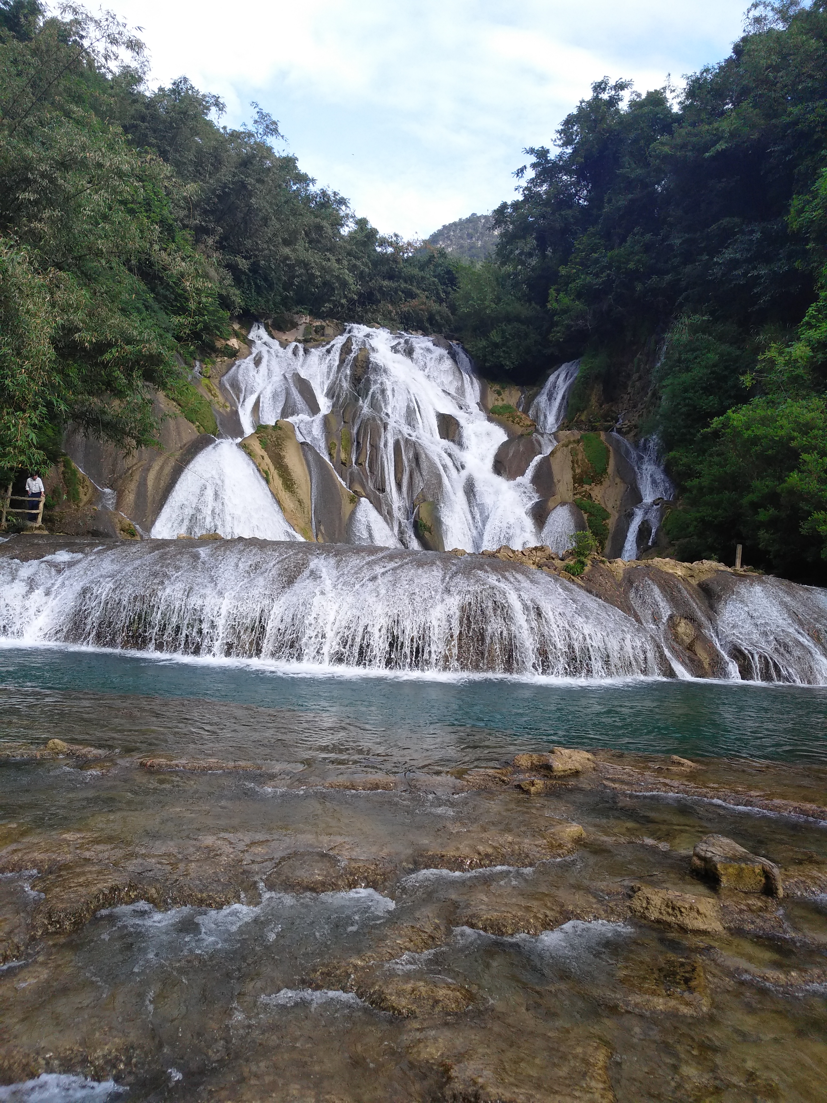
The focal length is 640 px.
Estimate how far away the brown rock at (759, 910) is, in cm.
303.7
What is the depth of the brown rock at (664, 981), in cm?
248.0
